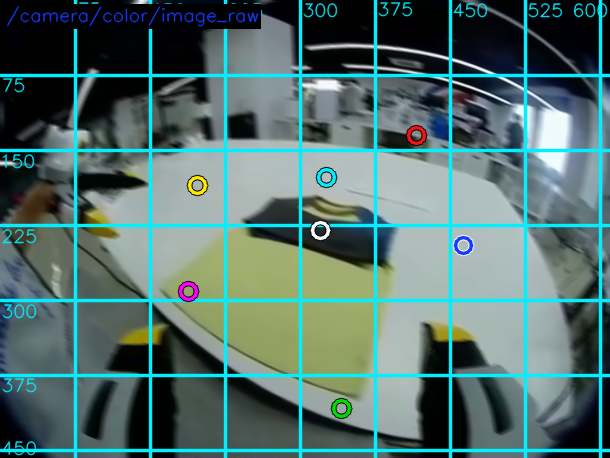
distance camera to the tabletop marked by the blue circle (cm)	42
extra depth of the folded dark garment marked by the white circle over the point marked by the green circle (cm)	29
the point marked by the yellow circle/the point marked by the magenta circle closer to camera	point marked by the magenta circle
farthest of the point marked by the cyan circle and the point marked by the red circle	point marked by the red circle
